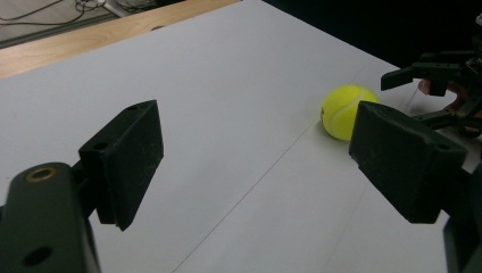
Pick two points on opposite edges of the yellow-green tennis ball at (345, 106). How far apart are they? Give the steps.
Physical span ≈ 6.2 cm
Endpoints: (327, 131), (361, 86)
Span in pixels = √((361 - 327)² + (131 - 86)²) = 56 px
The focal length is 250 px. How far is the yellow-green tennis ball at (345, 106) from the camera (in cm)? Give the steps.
Distance from the camera = focal length × physical span / span in pixels = 250 × 6.2 / 56 = 27.7 cm
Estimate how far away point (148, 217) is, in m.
0.21
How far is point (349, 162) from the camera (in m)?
0.29
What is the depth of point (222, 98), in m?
0.33
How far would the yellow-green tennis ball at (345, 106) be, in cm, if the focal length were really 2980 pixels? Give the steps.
Distance from the camera = focal length × physical span / span in pixels = 2980 × 6.2 / 56 = 329.9 cm
